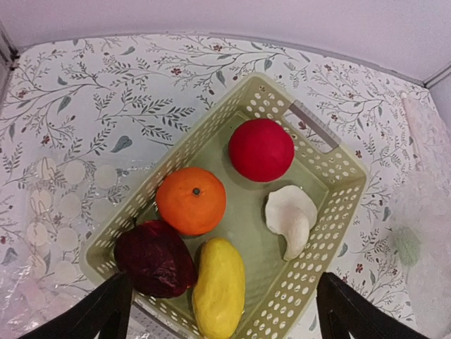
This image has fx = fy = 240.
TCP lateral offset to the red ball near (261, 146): 0.04 m to the right
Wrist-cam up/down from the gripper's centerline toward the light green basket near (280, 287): Down
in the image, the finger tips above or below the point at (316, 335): Above
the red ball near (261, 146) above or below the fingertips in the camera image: Above
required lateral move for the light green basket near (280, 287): Right
